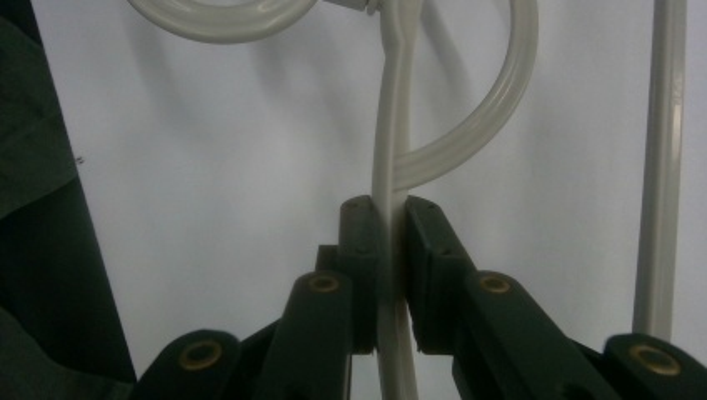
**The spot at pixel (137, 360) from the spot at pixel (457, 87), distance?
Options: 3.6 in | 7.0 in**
7.0 in

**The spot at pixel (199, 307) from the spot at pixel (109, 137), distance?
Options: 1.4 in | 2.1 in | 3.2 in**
3.2 in

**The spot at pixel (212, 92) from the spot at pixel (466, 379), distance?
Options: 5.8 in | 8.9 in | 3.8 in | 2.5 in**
5.8 in

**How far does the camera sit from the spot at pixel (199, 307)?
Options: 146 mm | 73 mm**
146 mm

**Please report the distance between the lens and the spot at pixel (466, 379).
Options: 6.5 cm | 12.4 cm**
6.5 cm

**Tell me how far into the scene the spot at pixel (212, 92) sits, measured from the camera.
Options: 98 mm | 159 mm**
159 mm

